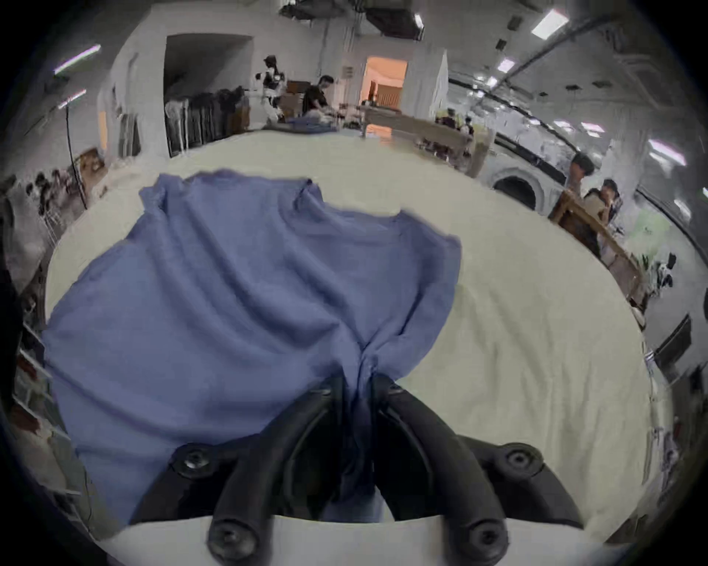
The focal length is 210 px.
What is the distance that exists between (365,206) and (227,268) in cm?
23.0

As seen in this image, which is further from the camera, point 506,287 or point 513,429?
point 506,287

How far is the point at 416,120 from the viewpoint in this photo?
3.353ft

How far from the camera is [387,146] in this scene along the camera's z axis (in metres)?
0.767

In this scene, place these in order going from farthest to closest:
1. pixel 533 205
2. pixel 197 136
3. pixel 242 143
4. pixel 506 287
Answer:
pixel 197 136 → pixel 533 205 → pixel 242 143 → pixel 506 287

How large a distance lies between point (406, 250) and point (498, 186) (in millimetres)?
1382

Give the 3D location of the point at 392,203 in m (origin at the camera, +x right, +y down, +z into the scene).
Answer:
(0.064, -0.135, 0.332)

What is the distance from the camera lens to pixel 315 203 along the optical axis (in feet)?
0.640

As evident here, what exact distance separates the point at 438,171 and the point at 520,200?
939mm

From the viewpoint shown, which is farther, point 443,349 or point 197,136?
point 197,136

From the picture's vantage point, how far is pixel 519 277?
264mm

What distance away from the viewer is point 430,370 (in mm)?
126

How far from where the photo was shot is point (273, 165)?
384 millimetres

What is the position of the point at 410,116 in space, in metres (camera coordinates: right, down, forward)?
(0.349, -1.042, 1.014)

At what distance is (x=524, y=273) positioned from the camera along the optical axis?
0.277 metres

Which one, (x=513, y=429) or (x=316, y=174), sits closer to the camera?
(x=513, y=429)

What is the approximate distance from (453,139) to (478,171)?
0.270 metres

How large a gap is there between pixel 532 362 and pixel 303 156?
0.583 m

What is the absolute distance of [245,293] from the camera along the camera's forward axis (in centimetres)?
12.7

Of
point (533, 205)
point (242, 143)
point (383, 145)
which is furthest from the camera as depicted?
point (533, 205)

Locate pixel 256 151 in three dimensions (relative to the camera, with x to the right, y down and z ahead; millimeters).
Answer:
(-266, -358, 455)

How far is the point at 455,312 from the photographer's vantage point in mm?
186

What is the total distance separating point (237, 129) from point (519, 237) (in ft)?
16.221
